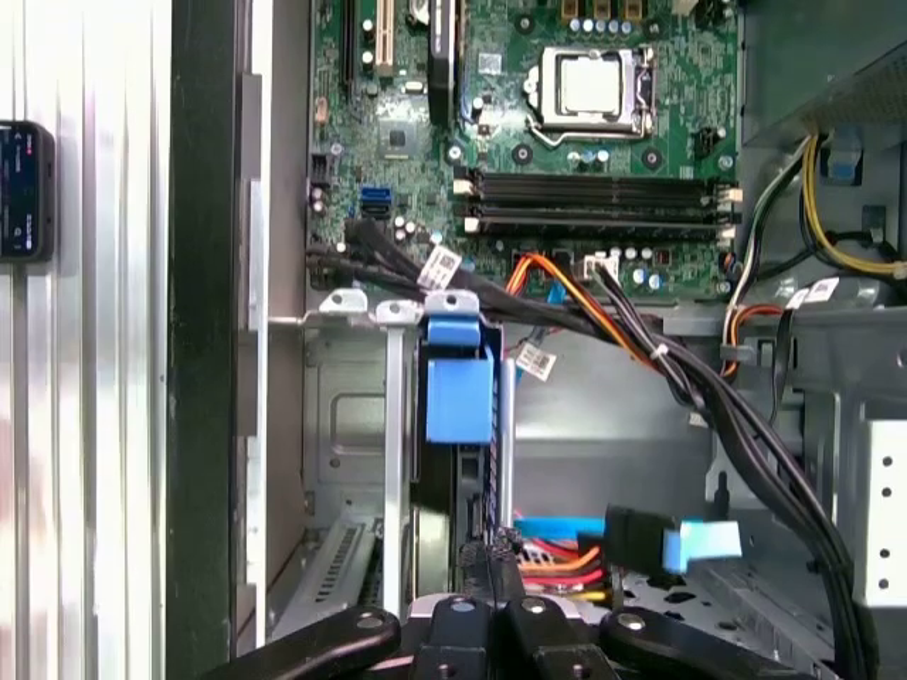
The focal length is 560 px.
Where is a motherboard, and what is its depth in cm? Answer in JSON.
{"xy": [496, 131], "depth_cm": 31.9}
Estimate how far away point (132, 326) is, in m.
0.332
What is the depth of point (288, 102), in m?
0.271
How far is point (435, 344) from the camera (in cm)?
18.1
